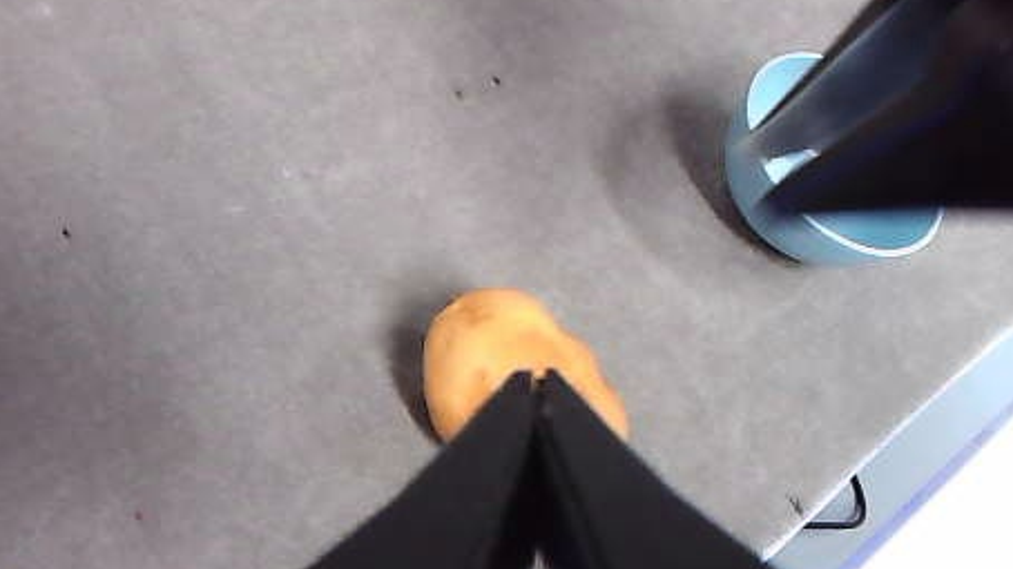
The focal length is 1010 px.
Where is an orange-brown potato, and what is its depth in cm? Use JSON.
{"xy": [489, 333], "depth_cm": 38.6}
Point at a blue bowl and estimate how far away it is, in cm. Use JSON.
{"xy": [857, 237], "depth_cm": 49.6}
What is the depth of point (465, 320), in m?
0.390
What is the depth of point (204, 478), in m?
0.362
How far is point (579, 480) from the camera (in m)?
0.097
